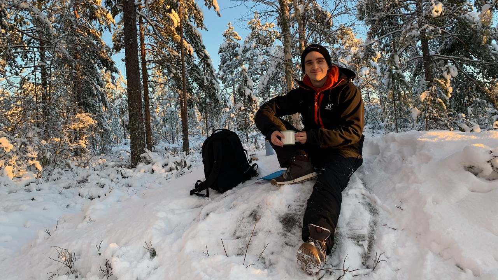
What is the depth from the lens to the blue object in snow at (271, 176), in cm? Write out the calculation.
Edge pixels: (260, 179), (285, 169)
Physical size across the line of sight ≈ 37.3 cm
Size in the image = √((285 − 260)² + (179 − 169)²) = 27 px
Focal length ≈ 230 px
Distance = focal length × physical size ÷ size in the image = 230 × 37.3 ÷ 27 = 317.7 cm
